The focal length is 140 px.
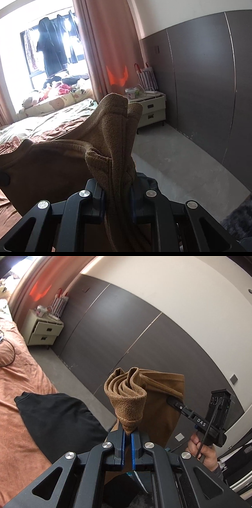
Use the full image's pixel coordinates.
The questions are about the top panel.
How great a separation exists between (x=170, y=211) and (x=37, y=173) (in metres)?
0.148

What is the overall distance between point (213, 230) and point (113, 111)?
10.0 centimetres

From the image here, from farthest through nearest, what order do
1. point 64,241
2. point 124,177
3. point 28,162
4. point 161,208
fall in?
point 28,162, point 124,177, point 161,208, point 64,241

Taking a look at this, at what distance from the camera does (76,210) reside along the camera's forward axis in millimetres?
59

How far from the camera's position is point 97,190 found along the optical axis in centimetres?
8.2

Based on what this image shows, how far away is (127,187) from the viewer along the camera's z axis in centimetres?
8.7

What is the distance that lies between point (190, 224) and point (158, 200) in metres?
0.024

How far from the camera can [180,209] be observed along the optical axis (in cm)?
6.6

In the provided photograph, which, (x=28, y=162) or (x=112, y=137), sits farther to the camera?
(x=28, y=162)

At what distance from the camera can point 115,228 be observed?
0.265 feet

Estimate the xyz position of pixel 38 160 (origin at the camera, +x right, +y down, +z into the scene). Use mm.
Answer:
(-100, 38, 136)

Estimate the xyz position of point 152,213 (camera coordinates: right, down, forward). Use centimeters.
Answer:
(1.5, 4.7, 6.4)

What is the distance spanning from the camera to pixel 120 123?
0.099 metres

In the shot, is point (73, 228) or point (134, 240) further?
point (134, 240)

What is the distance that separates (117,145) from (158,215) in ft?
0.167

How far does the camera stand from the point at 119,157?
0.296 ft

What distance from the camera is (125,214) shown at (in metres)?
0.083
